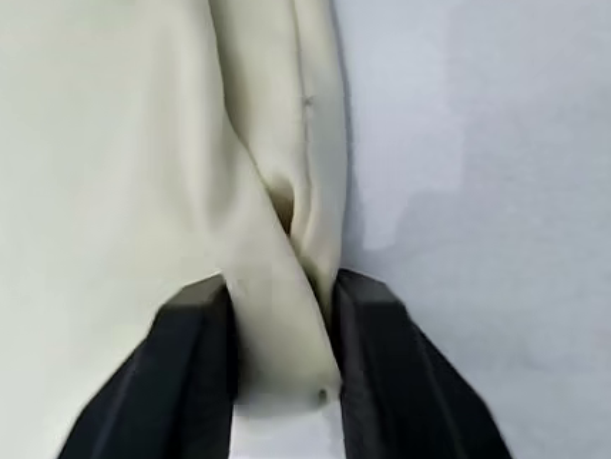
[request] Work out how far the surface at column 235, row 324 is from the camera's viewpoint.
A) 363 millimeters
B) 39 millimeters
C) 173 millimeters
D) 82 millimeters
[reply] D
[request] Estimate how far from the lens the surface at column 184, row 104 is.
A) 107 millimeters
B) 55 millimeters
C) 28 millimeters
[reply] A
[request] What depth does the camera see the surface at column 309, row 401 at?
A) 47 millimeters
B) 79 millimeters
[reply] B
